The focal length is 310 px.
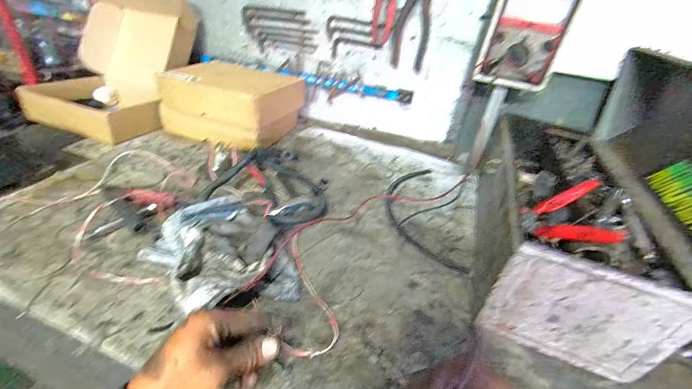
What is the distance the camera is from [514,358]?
1.263ft

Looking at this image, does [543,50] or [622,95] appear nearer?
[543,50]

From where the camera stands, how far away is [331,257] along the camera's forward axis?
0.497 meters

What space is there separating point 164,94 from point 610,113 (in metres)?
0.983

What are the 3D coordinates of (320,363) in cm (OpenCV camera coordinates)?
(-2.9, 19.3, 35.6)

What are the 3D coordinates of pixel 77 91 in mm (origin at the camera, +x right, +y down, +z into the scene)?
(-753, -289, 876)

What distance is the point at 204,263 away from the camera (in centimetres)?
42.4

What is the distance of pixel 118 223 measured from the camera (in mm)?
494

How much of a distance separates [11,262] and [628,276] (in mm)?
751

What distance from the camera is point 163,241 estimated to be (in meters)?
0.447

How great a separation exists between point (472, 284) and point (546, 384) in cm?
14.9

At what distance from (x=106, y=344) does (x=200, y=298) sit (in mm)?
120

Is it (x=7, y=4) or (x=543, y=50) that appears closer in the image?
(x=543, y=50)

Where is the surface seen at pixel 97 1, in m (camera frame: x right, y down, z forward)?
(-0.671, -0.522, 0.843)

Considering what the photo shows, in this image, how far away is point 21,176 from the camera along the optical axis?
58.2cm

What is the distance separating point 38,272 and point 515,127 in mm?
907

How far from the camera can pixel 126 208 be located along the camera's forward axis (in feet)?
1.665

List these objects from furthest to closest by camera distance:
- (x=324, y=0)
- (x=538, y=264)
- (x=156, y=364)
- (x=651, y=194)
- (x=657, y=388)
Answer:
1. (x=324, y=0)
2. (x=651, y=194)
3. (x=657, y=388)
4. (x=538, y=264)
5. (x=156, y=364)

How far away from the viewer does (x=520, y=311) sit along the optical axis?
375 mm

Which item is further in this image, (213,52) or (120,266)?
(213,52)

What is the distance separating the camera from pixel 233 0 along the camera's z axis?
0.794 m

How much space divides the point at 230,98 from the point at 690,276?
2.459 ft

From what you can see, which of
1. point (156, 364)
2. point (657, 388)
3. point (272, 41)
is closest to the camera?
point (156, 364)
